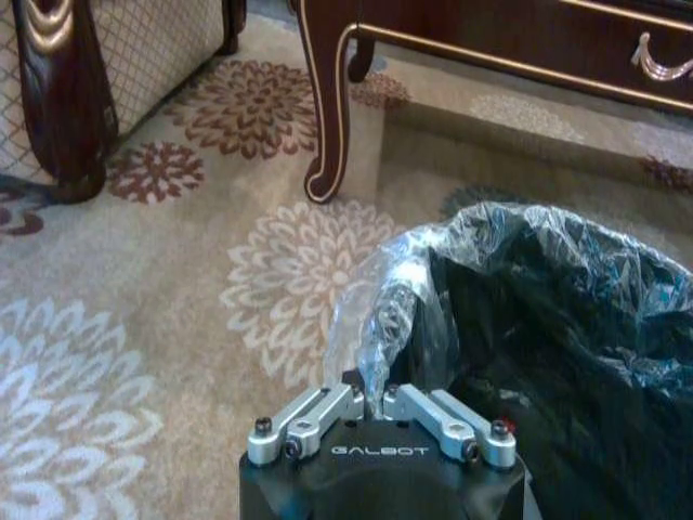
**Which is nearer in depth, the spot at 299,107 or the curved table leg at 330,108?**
the curved table leg at 330,108

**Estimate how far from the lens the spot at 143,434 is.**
467 millimeters

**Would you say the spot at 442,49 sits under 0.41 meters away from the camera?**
nope

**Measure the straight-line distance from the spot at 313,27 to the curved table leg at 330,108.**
119 millimeters

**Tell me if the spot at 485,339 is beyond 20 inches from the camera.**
nope

